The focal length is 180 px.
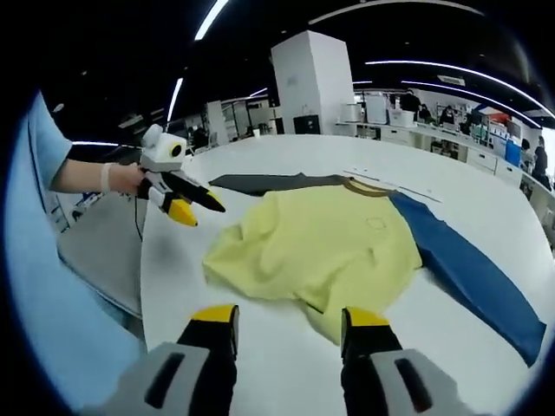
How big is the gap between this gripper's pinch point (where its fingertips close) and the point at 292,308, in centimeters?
6.5

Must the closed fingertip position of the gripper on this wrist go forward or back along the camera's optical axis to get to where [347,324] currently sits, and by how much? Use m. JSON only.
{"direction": "back", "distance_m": 0.045}

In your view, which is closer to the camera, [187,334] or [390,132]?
[187,334]

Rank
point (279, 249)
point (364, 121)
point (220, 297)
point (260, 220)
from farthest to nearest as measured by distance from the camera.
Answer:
point (364, 121), point (260, 220), point (279, 249), point (220, 297)

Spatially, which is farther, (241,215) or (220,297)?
(241,215)

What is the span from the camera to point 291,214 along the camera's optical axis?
329mm

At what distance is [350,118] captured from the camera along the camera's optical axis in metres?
2.175

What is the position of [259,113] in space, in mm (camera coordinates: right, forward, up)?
(-938, 5357, 3676)

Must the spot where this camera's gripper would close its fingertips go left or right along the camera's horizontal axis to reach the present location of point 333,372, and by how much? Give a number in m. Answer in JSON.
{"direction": "right", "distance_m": 0.028}

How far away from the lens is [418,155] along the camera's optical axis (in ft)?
2.049

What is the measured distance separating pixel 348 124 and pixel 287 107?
1140mm

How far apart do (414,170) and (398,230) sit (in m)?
0.368

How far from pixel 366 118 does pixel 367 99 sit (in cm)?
29.5

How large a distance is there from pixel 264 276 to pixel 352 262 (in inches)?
4.11

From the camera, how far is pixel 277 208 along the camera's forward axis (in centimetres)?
33.3

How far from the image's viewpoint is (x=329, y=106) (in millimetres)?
2401

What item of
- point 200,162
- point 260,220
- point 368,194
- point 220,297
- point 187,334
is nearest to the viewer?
point 187,334

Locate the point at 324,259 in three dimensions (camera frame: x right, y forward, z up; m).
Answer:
(0.044, 0.210, -0.045)

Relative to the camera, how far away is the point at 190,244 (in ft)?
0.998

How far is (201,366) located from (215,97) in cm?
679.4

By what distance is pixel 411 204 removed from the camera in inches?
11.80

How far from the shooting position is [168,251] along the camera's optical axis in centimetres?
29.4

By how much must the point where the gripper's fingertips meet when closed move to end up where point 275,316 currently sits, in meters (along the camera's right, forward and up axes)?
(-0.024, 0.046, -0.045)

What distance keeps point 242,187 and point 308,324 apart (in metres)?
0.417

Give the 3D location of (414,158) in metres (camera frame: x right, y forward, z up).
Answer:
(0.524, 0.586, 0.261)

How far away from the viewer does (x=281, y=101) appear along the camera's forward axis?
2822mm

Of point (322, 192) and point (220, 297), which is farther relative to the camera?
point (322, 192)
